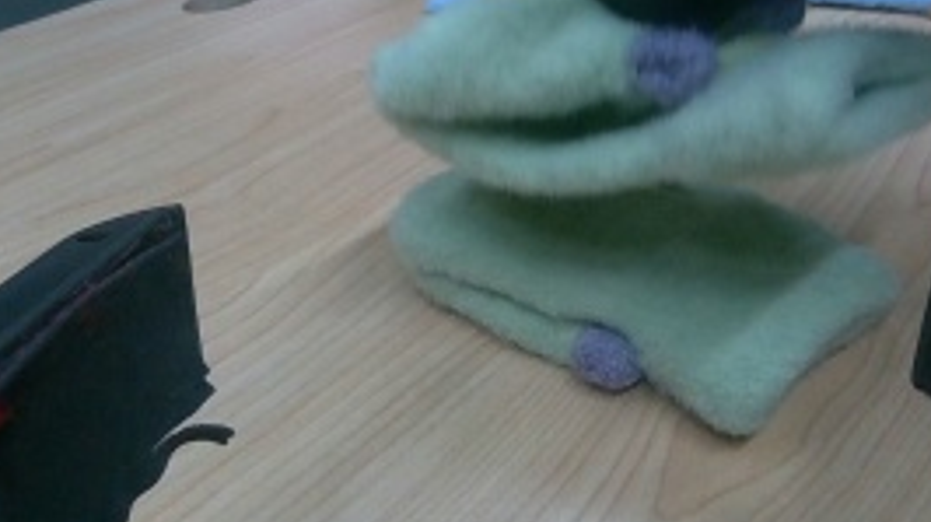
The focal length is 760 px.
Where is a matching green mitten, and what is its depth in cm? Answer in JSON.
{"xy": [680, 289], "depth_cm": 16.9}
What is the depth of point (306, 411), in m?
0.176
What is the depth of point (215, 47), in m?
0.383
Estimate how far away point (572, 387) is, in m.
0.174
